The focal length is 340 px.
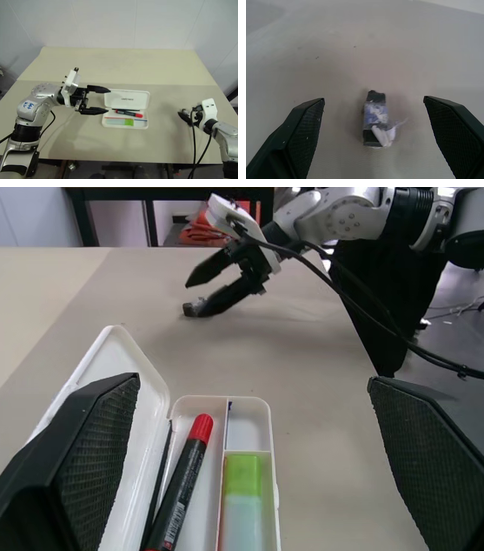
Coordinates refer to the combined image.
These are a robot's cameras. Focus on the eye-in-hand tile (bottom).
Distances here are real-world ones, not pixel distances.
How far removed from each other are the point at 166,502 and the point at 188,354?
0.19 metres

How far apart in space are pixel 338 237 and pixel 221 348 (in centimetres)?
18.6

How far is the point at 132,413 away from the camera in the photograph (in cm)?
9.8

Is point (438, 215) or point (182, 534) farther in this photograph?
point (438, 215)

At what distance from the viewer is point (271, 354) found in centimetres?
38.6

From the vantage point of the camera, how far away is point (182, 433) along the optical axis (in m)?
0.29

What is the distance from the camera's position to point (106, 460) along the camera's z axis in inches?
3.00

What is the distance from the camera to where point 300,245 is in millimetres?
407

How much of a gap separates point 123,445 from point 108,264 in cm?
57.5

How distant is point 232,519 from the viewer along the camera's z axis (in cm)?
22.6

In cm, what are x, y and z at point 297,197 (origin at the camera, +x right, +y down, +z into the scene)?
(6.4, -20.0, 39.5)

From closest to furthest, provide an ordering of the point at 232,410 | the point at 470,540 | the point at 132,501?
the point at 470,540 < the point at 132,501 < the point at 232,410

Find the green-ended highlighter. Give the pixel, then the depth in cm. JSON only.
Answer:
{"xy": [241, 511], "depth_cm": 23.0}

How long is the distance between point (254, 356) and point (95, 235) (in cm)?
97.5

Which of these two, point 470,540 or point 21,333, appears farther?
point 21,333

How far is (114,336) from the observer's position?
0.803ft

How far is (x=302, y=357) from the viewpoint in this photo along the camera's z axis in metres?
0.38

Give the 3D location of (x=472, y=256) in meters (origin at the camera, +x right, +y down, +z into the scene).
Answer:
(0.229, -0.112, 0.343)

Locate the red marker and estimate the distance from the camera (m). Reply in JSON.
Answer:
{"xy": [178, 490], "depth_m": 0.232}
